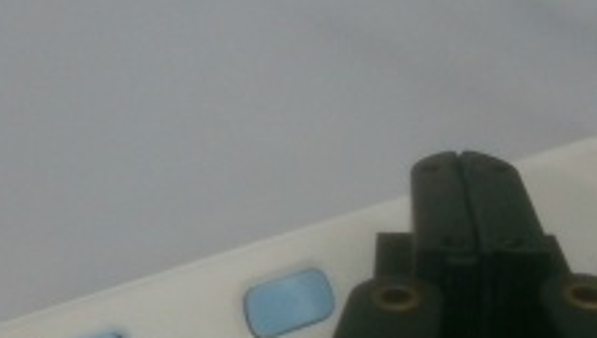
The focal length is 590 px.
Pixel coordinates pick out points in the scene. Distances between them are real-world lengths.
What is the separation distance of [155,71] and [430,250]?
5.36 inches

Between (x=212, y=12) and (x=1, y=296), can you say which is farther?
(x=212, y=12)

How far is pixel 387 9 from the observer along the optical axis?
0.196 m

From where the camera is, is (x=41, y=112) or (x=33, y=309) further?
(x=41, y=112)

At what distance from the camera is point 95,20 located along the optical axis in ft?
0.667

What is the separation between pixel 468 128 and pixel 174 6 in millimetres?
105

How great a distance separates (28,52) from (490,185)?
0.528ft

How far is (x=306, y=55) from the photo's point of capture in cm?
19.0

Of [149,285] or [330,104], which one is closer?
[149,285]

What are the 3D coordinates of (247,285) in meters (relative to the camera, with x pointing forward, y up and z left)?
(0.129, -0.025, 0.010)

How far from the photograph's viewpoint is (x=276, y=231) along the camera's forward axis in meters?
0.166

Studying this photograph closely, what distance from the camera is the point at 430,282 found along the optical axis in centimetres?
7.7

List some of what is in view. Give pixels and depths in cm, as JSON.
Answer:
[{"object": "power strip", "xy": [241, 312], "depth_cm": 12.7}]

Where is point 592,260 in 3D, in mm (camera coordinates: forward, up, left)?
(122, -21, -65)

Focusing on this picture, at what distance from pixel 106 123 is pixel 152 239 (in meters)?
0.040

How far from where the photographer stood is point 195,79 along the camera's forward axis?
19.0 cm

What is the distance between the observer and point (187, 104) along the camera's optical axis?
18.7cm

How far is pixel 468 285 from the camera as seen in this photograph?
0.077 m
